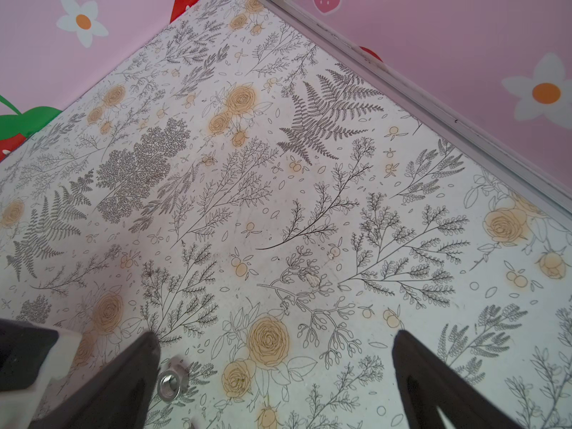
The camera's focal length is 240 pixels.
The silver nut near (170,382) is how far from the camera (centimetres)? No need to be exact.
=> about 22 cm
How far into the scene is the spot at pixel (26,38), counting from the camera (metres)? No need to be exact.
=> about 0.33 m
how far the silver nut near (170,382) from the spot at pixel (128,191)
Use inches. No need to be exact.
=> about 9 in
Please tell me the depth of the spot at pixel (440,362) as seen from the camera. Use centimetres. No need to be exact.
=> about 8 cm
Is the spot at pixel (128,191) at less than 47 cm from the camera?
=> yes
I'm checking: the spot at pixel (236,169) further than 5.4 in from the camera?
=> yes
